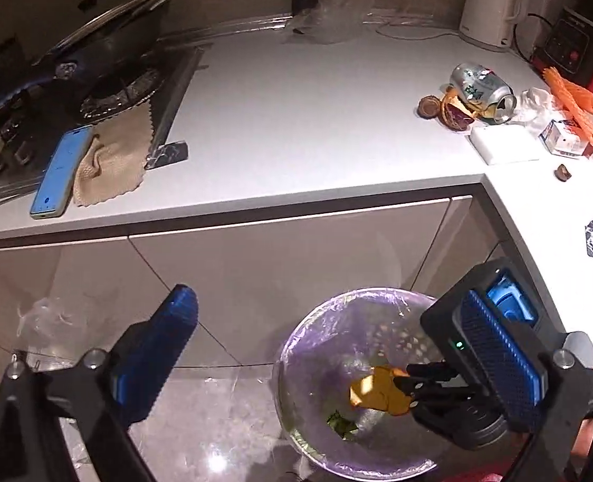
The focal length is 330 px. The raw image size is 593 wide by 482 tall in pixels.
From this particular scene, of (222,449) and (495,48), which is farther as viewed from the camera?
(222,449)

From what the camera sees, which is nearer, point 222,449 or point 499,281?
point 499,281

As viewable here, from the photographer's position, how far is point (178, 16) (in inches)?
24.70

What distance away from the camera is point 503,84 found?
1.201ft

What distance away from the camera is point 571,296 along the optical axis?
0.795 ft

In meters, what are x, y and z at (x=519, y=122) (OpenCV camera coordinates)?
(0.325, -0.166, 0.370)

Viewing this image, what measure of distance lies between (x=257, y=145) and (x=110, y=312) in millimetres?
486

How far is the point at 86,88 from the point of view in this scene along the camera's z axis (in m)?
0.51

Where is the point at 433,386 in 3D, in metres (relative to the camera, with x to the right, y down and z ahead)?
(0.110, 0.125, 0.236)

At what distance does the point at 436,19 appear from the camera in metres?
0.67

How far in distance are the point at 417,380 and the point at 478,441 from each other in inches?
4.28

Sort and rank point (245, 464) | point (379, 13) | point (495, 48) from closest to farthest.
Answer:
1. point (495, 48)
2. point (379, 13)
3. point (245, 464)

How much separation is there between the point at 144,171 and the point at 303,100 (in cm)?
25.7

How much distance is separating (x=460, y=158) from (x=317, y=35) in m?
0.44

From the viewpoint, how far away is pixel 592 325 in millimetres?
219

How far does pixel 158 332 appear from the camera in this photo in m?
0.09

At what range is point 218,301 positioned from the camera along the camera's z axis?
0.57m

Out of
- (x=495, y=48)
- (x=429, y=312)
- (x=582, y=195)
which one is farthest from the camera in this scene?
(x=495, y=48)

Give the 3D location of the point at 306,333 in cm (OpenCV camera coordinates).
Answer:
(1.2, 12.3, 41.8)

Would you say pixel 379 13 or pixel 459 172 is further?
pixel 379 13

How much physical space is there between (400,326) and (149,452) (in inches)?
39.87

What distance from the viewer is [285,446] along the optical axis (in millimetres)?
873

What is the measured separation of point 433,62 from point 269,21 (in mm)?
410
